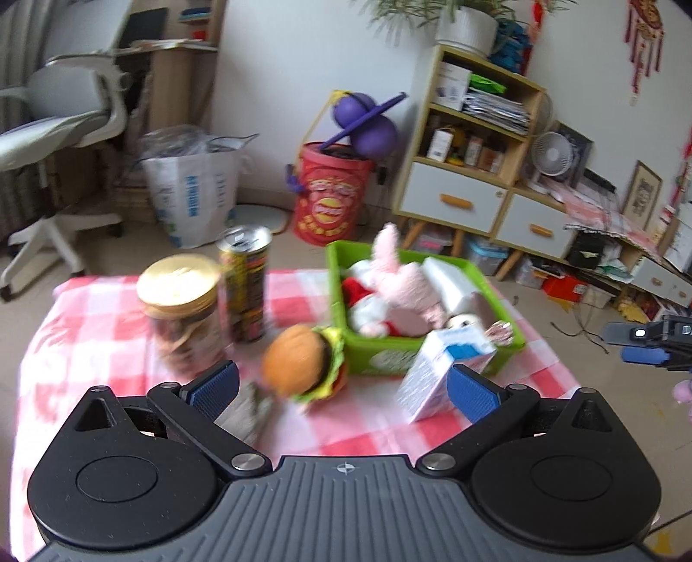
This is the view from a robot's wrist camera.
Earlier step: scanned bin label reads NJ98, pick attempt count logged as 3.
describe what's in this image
A gripper faces a cloth-covered table holding a lidded jar, a can, a toy burger, a small box and a bin of plush toys, with a chair, a bucket and shelves in the room behind.
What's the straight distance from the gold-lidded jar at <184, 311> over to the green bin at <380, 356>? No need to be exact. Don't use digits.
Two hundred nine millimetres.
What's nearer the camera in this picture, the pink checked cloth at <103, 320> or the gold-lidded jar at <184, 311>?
The gold-lidded jar.
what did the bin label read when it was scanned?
NJ98
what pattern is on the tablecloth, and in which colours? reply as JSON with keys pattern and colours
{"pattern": "checked", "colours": ["pink", "white"]}
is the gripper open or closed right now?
open, jaws spread apart
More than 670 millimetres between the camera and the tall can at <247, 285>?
No.
